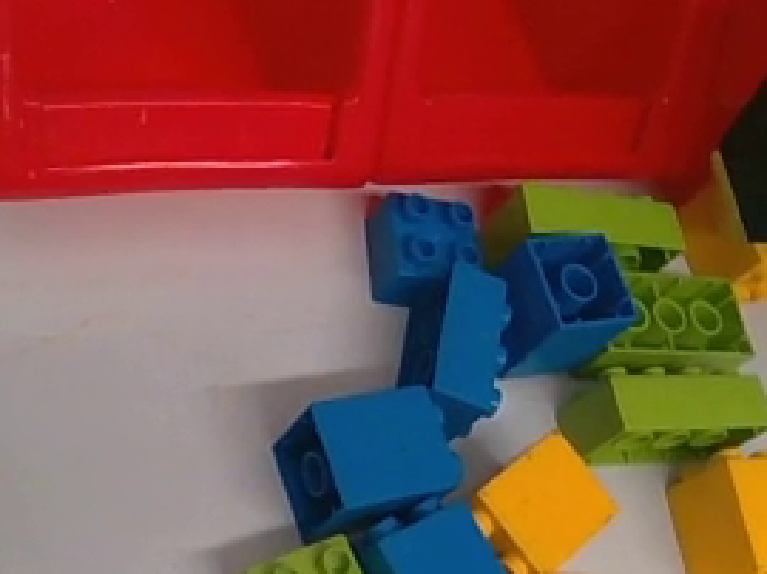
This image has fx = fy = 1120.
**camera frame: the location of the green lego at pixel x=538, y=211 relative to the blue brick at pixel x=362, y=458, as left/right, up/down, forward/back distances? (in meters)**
0.061 to the right, 0.080 up and 0.058 forward

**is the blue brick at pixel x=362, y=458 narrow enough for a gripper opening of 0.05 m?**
yes

